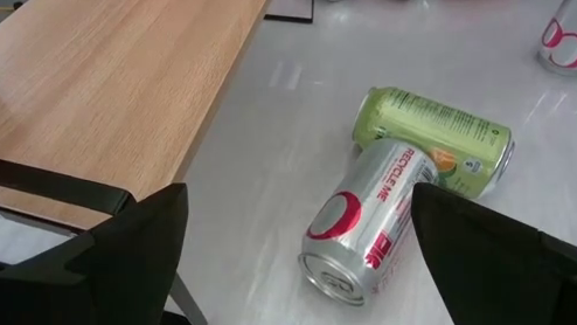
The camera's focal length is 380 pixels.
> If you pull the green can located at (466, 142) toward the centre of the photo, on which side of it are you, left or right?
left
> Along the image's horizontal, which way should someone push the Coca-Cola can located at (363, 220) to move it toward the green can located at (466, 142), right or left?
right
